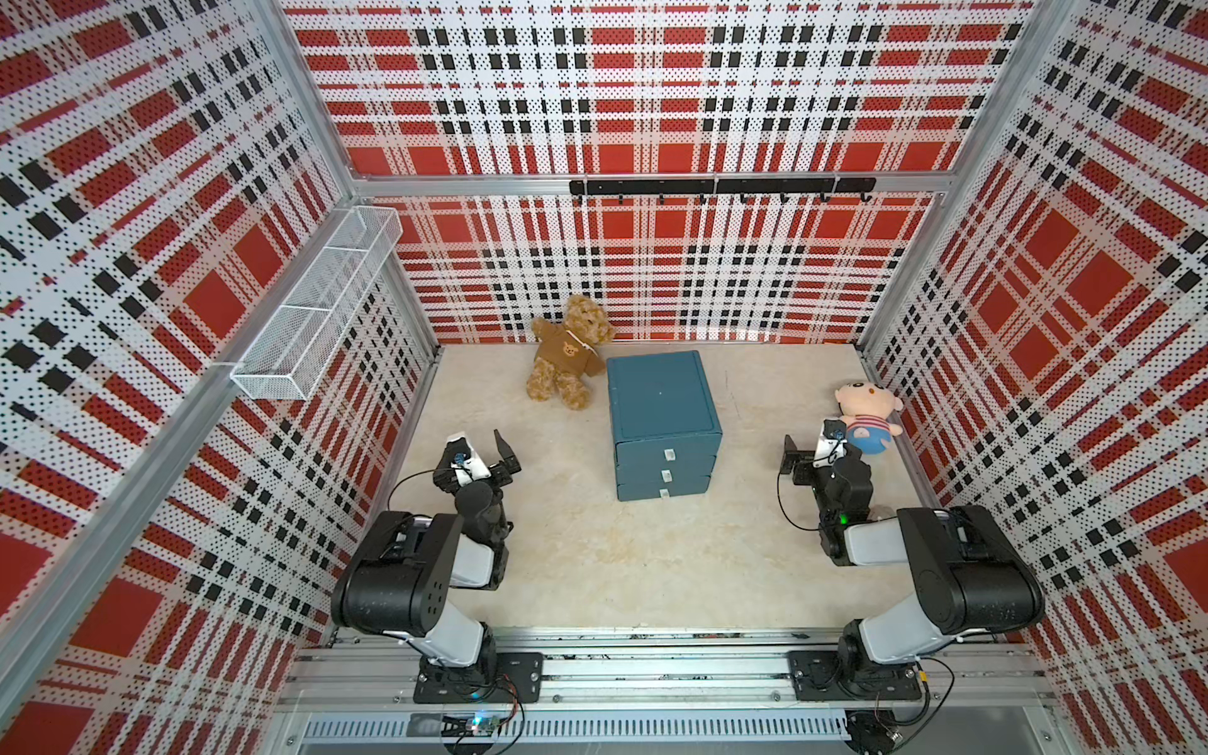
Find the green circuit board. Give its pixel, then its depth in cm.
(481, 726), 70.1 cm
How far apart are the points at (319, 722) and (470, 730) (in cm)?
24.1
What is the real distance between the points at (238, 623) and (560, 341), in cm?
75.5
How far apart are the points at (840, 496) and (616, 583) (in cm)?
42.3
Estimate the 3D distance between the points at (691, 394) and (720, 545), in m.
0.30
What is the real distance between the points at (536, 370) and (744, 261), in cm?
55.8
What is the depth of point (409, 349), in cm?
119.3
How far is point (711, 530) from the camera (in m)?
0.91
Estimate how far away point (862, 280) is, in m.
1.13
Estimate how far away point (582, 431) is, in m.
1.07
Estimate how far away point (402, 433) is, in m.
1.12
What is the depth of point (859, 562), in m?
0.67
